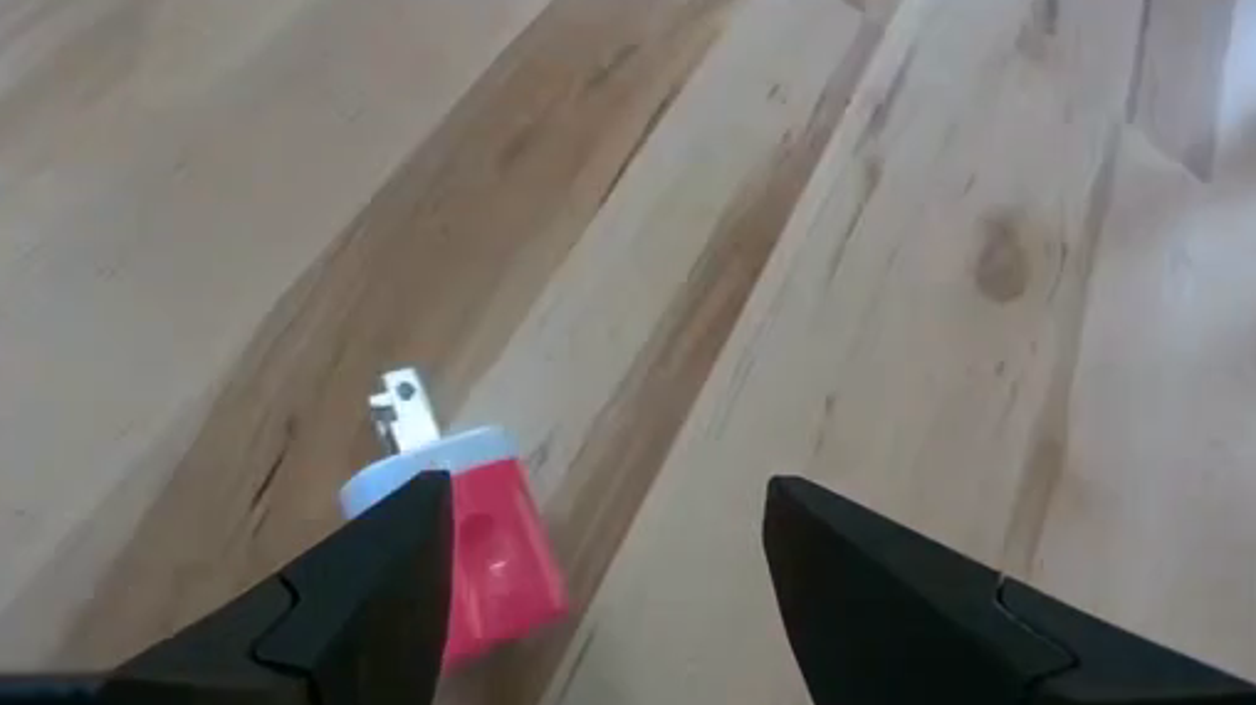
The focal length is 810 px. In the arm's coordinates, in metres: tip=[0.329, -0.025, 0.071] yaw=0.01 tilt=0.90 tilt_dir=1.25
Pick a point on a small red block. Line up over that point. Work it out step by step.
Small red block: at (488, 565)
Where the gripper would land: (519, 575)
Gap right in the image ≈ -0.006 m
Gap up in the image ≈ 0.001 m
Image right, in the arm's axes = (cos(yaw), sin(yaw)) = (cos(0.01), sin(0.01)) = (1.000, 0.010)
Image up, in the arm's axes = (-sin(yaw), cos(yaw)) = (-0.010, 1.000)
Move = gap right * image right + gap up * image up = -0.006 * (1.000, 0.010) + 0.001 * (-0.010, 1.000) = (-0.006, 0.001) m
New position = tip + move = (0.329, -0.025) + (-0.006, 0.001) = (0.323, -0.024) m
Length of the move = sqrt((-0.006)^2 + 0.001^2) = 0.006 m
Lined up already (within 0.02 m)? 0.006 < 0.02, so yes
